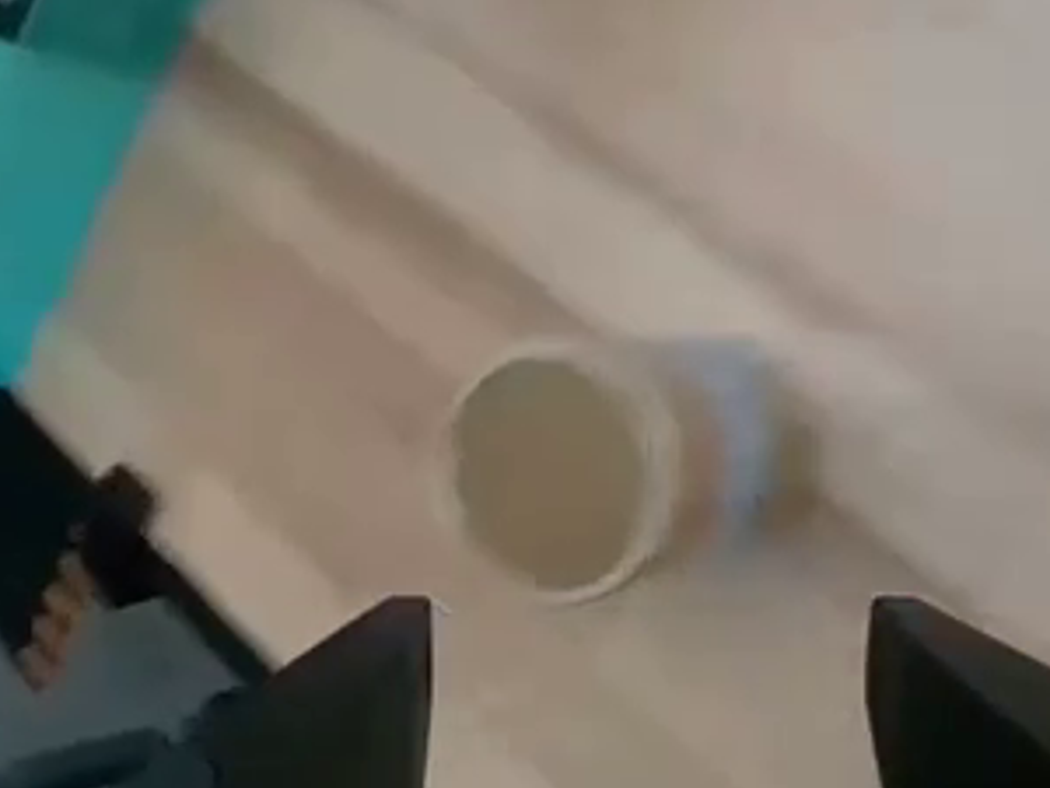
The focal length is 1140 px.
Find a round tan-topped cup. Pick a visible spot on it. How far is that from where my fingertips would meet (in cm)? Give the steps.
Where the fingertips would meet: at (652, 638), depth ~ 10.9 cm
Round tan-topped cup: at (610, 439), depth ~ 23.5 cm
Ahead = object depth - fingertip depth = 23.5 - 10.9 = 12.6 cm
Right of the fingertips ~ 0.4 cm
Down from the fingertips ~ -2.0 cm
Total distance = sqrt(ahead**2 + right**2 + down**2) = sqrt(12.6**2 + 0.4**2 + (-2.0)**2) = 12.8 cm
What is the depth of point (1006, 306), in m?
0.30
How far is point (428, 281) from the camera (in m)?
0.39
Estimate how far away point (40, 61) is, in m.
0.40
